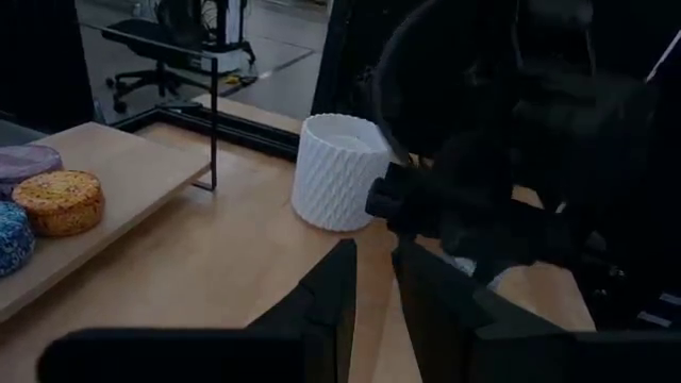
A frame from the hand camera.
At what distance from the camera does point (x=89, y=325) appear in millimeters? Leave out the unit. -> 293
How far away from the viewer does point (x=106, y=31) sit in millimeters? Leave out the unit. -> 2181
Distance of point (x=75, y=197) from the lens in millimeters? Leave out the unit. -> 301
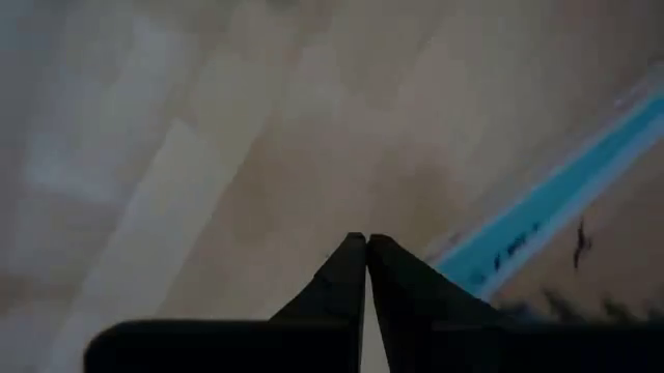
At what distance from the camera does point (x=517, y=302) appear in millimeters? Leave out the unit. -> 126
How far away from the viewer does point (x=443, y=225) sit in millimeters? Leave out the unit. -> 133
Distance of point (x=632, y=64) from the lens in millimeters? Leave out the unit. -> 116
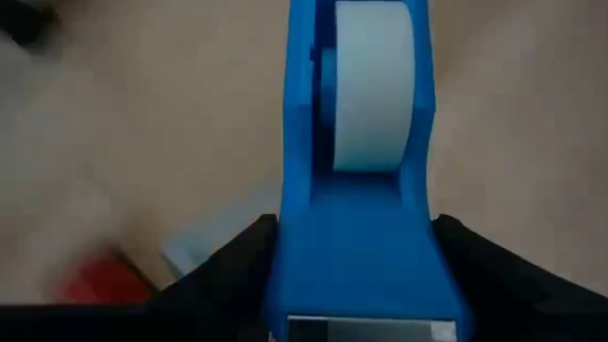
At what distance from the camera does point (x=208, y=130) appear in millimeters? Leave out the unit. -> 287
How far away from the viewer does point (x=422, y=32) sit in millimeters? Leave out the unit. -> 99
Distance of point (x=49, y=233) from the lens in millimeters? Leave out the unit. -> 292
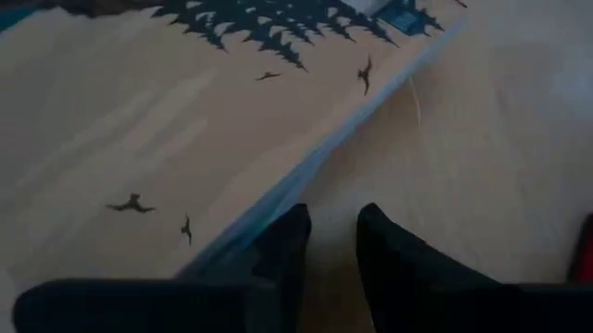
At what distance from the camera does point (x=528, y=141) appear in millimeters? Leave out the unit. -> 110
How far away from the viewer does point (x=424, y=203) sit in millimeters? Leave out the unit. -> 106
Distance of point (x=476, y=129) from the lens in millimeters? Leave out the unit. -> 114
